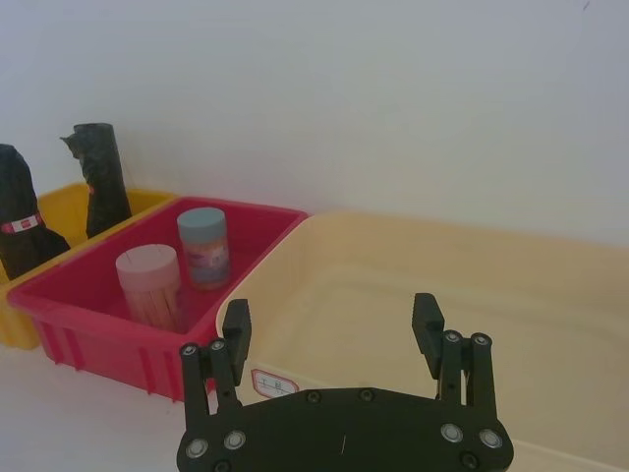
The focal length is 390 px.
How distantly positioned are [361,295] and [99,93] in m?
0.413

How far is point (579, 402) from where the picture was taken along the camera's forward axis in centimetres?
29.7

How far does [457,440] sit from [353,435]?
0.091 feet

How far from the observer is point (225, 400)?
0.125 meters

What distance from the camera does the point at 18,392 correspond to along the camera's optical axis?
0.304m

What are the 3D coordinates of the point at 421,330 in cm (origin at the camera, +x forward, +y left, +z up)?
(16.0, -4.4, -4.0)

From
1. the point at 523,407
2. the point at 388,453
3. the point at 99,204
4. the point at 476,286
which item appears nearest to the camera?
the point at 388,453

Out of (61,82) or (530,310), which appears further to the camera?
(61,82)

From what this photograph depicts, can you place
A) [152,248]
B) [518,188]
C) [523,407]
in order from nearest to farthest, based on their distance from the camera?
[523,407] → [152,248] → [518,188]

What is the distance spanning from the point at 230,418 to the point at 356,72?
13.70 inches

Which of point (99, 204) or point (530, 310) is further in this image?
point (99, 204)

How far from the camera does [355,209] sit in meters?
0.444

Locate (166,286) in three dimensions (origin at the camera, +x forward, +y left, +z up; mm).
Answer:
(323, 126, -43)

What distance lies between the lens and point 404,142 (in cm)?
39.3

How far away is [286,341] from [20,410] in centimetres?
21.2

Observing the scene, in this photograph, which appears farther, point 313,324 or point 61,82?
point 61,82

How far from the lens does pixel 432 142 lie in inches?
15.13

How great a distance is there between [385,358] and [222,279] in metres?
0.192

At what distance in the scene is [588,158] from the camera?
0.345 meters

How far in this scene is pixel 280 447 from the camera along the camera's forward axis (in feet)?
0.336

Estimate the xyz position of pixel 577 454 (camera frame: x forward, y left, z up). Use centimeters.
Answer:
(26.4, -18.0, -15.1)

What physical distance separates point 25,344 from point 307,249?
0.900 feet

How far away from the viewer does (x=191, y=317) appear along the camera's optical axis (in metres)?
0.382
